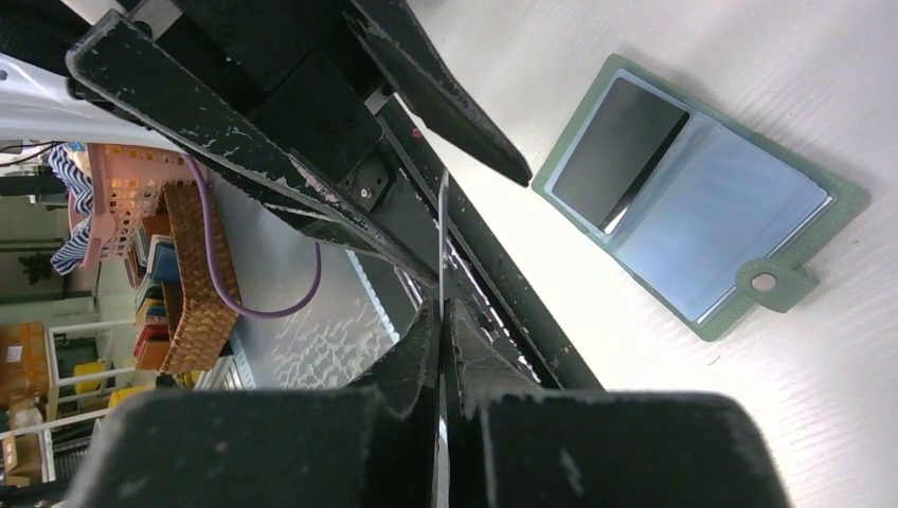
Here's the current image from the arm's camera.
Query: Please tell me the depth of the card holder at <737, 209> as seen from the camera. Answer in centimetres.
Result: roughly 24.4 centimeters
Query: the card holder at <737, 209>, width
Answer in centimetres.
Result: roughly 10.3 centimeters
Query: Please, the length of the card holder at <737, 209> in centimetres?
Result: roughly 17.2 centimeters
